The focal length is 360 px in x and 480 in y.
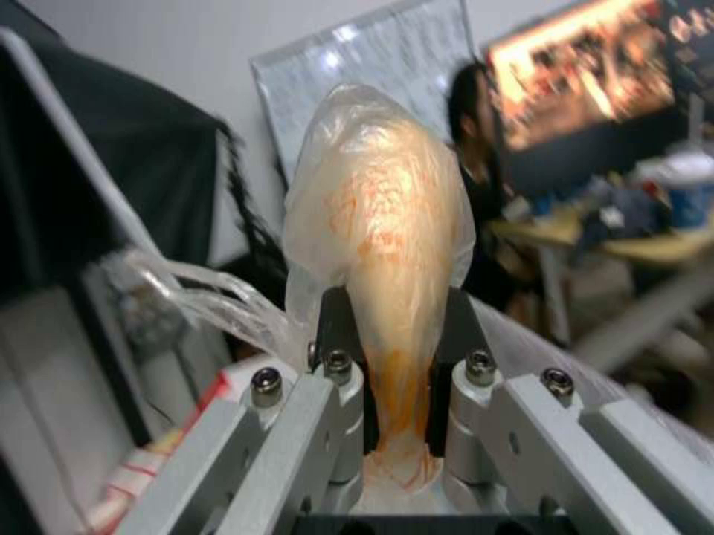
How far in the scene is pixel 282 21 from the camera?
2303 millimetres

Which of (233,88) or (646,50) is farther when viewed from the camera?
(233,88)

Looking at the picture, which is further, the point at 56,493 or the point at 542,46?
the point at 542,46

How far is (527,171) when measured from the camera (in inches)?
46.18

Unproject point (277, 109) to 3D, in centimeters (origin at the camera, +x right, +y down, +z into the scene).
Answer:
(-51.9, -78.9, 232.8)

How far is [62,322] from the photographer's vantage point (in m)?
1.00

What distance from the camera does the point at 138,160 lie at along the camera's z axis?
1.02 meters

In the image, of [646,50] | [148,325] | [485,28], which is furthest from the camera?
[485,28]

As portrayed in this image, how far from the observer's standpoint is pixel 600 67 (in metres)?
1.04

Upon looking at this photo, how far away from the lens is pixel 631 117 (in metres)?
1.05

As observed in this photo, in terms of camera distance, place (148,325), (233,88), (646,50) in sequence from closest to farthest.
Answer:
(646,50)
(148,325)
(233,88)

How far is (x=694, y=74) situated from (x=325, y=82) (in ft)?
6.22

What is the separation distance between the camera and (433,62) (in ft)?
8.60

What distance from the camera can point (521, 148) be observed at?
1.15 meters

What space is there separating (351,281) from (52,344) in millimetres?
1151

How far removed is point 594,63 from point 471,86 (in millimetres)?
475

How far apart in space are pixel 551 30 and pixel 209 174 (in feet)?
3.62

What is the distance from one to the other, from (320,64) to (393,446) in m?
2.51

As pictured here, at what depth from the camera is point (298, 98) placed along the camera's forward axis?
2.35 m

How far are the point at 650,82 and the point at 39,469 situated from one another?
171.1 cm

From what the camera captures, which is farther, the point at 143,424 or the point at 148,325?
the point at 148,325

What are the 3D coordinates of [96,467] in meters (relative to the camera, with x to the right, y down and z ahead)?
(-0.719, 0.403, 0.988)

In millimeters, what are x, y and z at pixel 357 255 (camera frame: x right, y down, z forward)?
(0, -4, 112)
